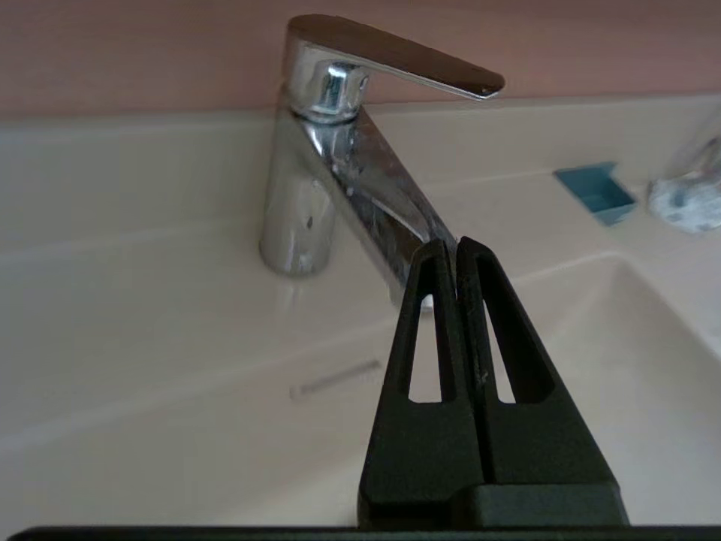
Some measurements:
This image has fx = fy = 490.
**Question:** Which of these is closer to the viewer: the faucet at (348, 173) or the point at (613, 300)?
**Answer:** the faucet at (348, 173)

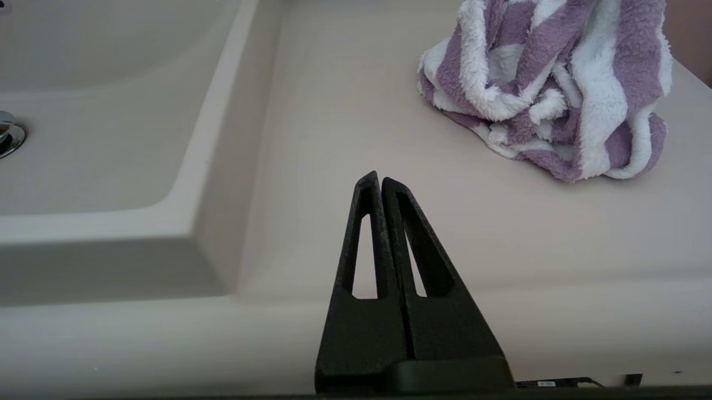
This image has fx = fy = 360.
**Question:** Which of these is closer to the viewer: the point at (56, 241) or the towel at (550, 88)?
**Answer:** the point at (56, 241)

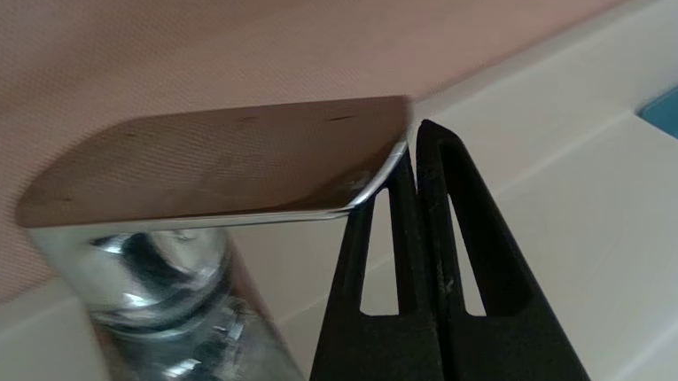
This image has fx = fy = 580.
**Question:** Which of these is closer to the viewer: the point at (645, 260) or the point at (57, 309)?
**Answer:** the point at (57, 309)

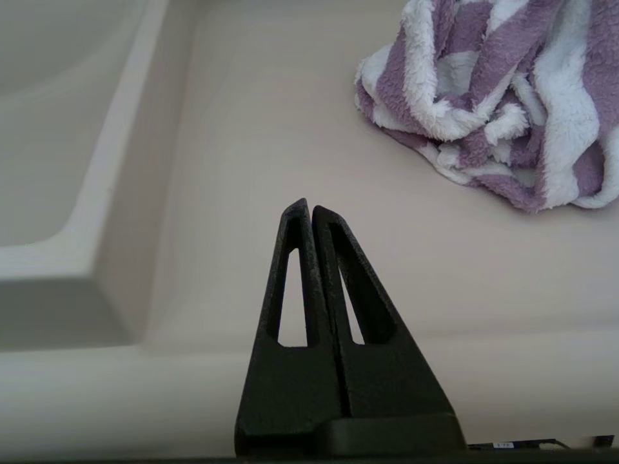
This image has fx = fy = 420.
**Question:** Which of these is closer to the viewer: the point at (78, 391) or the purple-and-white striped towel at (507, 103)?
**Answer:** the point at (78, 391)

